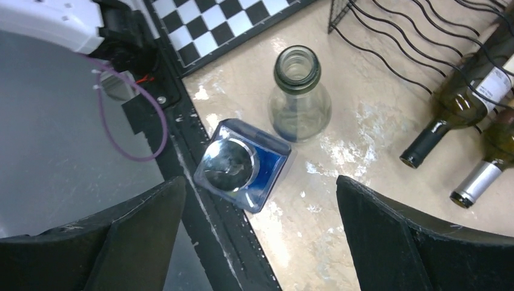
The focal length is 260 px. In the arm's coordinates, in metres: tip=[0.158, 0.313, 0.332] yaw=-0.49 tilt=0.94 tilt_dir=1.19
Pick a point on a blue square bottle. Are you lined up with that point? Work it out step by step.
Blue square bottle: at (242, 163)
Going straight down, the gripper lands at: (268, 191)
Gap right in the image ≈ -0.015 m
Gap up in the image ≈ 0.019 m
Image right, in the arm's axes = (cos(yaw), sin(yaw)) = (cos(-0.49), sin(-0.49)) = (0.882, -0.471)
Image up, in the arm's axes = (-sin(yaw), cos(yaw)) = (0.471, 0.882)
Move = gap right × image right + gap up × image up = -0.015 × (0.882, -0.471) + 0.019 × (0.471, 0.882) = (-0.004, 0.024) m
New position = tip + move = (0.158, 0.313) + (-0.004, 0.024) = (0.154, 0.337) m
Distance to move = √((-0.004)² + 0.024²) = 0.024 m
Lined up (within 0.02 m)? 0.024 ≥ 0.02, so no
